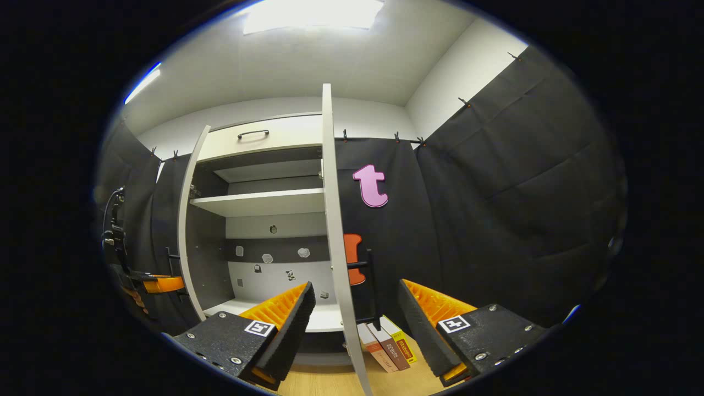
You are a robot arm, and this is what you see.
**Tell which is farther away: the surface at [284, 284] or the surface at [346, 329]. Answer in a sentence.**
The more distant is the surface at [284, 284].

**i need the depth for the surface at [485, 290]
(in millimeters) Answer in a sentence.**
It's roughly 562 mm from the lens.

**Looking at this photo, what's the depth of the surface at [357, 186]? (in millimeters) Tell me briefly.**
Roughly 1077 mm from the viewpoint.

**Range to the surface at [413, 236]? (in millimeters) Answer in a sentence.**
It's roughly 999 mm from the lens.

